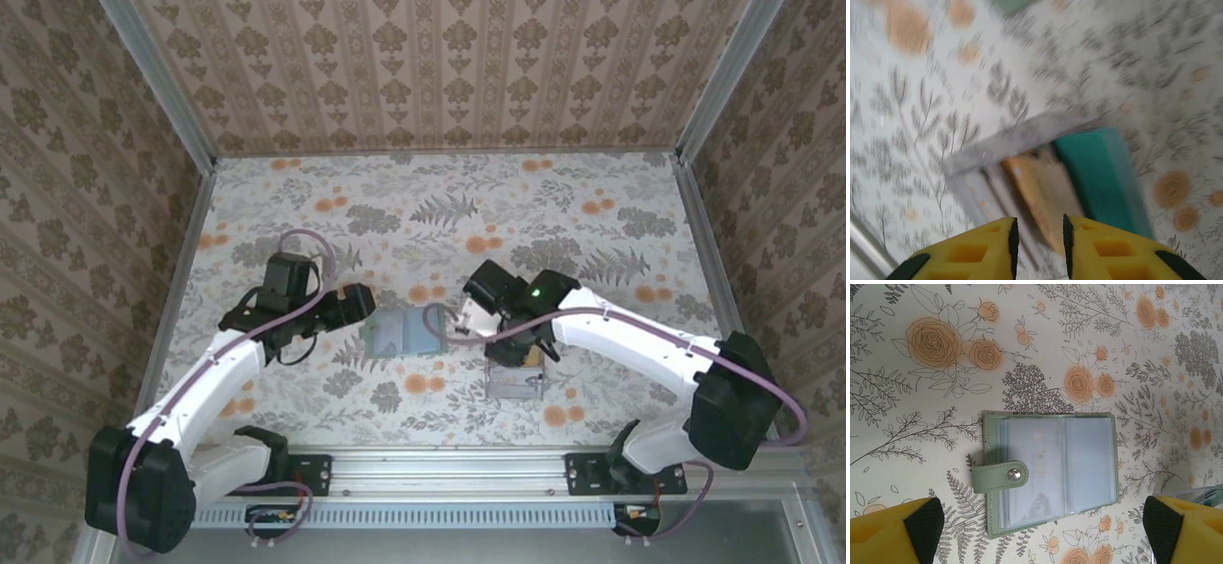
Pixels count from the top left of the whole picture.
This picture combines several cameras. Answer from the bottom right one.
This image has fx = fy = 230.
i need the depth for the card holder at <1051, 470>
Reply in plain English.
Measured from the camera, the card holder at <1051, 470> is 21.7 centimeters away.
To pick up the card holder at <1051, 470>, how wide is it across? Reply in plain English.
The card holder at <1051, 470> measures 10.1 centimeters across.
